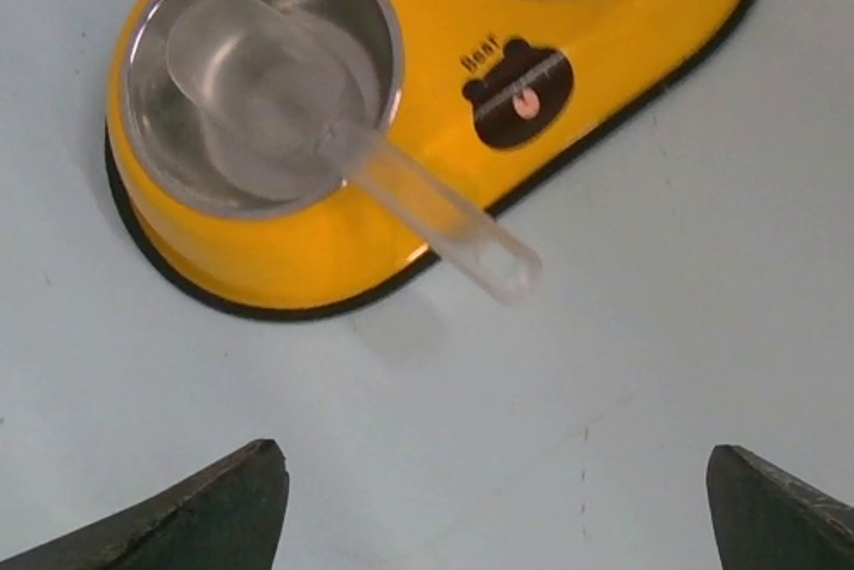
To be level with the yellow double-bowl feeder at (x=503, y=52), the gripper must still advance 24.2 cm.
Horizontally, the scoop at (x=255, y=69) is offset from the gripper to the left.
To line the gripper up with the yellow double-bowl feeder at (x=503, y=52), it needs to move 0.4 cm to the right.
The forward distance from the fingertips along the approach axis to the scoop at (x=255, y=69) is 26.7 cm.
